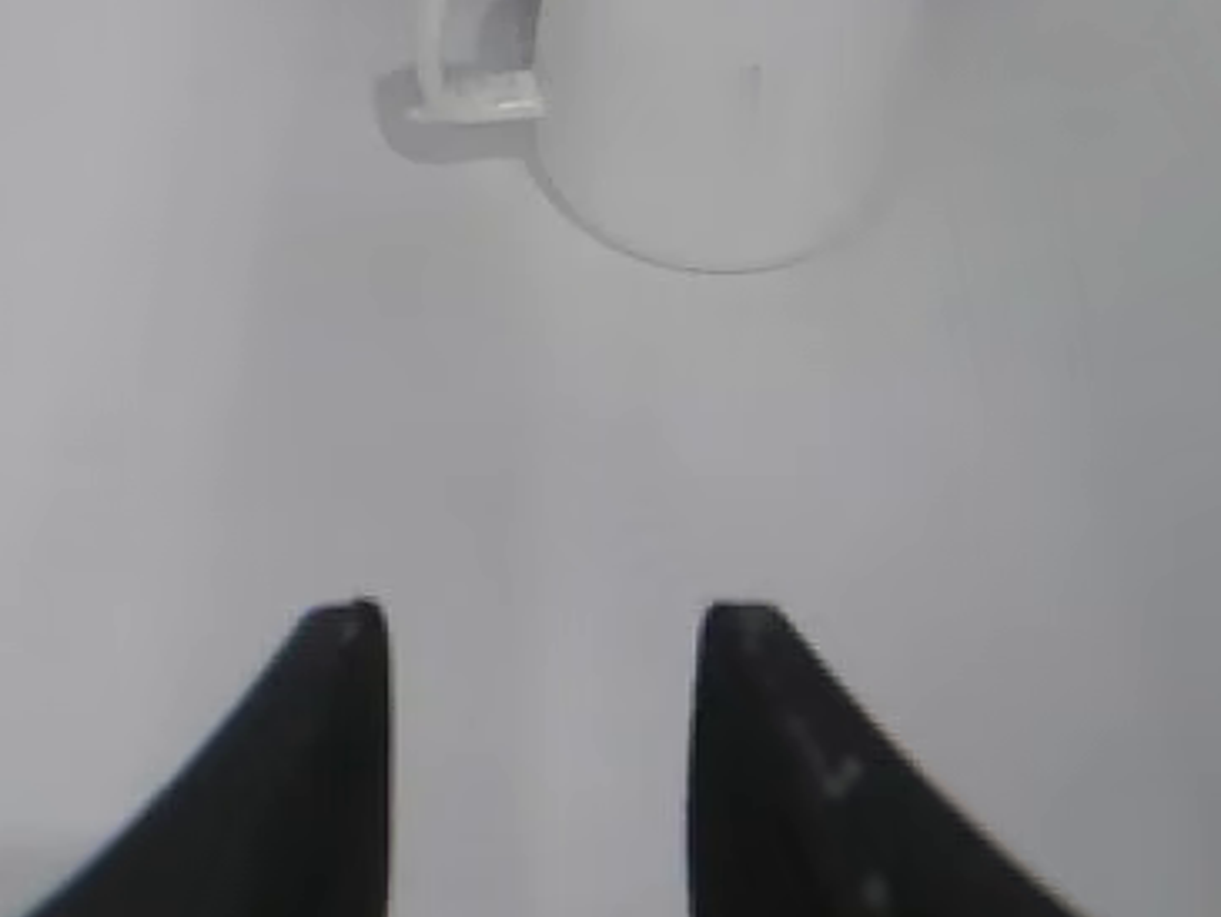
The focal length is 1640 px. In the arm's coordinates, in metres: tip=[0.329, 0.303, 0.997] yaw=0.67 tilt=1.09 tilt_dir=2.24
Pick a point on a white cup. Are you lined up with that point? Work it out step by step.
White cup: at (740, 5)
Spot straight below the gripper: below the picture
Gap right in the picture ~ 0.045 m
Gap up in the picture ~ 0.208 m
Picture right, in the arm's axes = (cos(yaw), sin(yaw)) = (cos(0.67), sin(0.67)) = (0.784, 0.621)
Picture up, in the arm's axes = (-sin(yaw), cos(yaw)) = (-0.621, 0.784)
Move = gap right * picture right + gap up * picture up = 0.045 * (0.784, 0.621) + 0.208 * (-0.621, 0.784) = (-0.094, 0.191) m
Target = tip + move = (0.329, 0.303) + (-0.094, 0.191) = (0.235, 0.494) m
Length of the move = sqrt((-0.094)**2 + 0.191**2) = 0.213 m
Lined up (within 0.02 m)? 0.213 >= 0.02, so no
